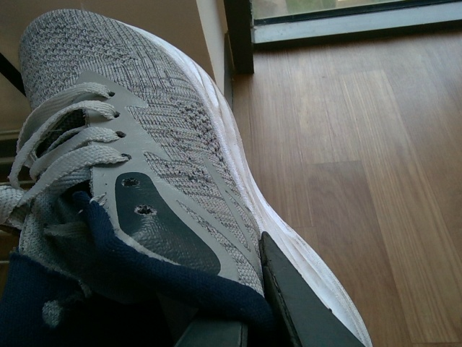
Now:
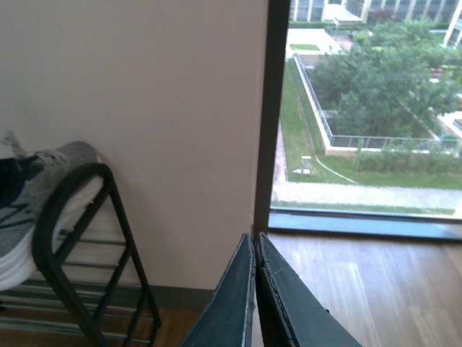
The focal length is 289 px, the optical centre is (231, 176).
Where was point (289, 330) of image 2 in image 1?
on the gripper
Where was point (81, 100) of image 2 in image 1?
out of view
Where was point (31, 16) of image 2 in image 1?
out of view
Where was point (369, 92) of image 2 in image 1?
out of view
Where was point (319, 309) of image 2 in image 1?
on the gripper
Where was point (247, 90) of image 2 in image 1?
out of view
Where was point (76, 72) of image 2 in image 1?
out of view
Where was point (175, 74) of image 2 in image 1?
out of view
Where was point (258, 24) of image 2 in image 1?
out of view
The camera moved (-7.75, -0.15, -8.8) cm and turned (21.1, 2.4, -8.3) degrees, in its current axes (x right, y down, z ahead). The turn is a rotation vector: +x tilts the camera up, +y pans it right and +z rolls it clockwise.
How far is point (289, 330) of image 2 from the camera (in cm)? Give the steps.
In image 1: it moves with the camera, so can't triangulate
Depth ≈ 6.1 cm
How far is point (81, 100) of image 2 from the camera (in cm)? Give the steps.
In image 1: out of view, so can't triangulate
Depth ≈ 46.7 cm
